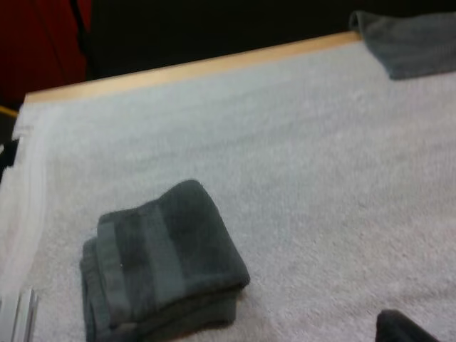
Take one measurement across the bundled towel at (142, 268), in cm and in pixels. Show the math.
Actual span ~ 15.3 cm
Edges: (84, 283), (234, 245)
Span in pixels = sqrt((234 - 84)**2 + (283 - 245)**2) = 155 px
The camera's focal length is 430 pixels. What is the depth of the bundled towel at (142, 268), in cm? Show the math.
Depth = focal length * actual span / span in pixels = 430 * 15.3 / 155 = 42.4 cm
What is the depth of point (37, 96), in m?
0.679
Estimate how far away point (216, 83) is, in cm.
63.6
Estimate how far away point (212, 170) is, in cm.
51.9
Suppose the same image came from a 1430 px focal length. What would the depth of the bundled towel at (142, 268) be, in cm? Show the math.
Depth = focal length * actual span / span in pixels = 1430 * 15.3 / 155 = 141.2 cm
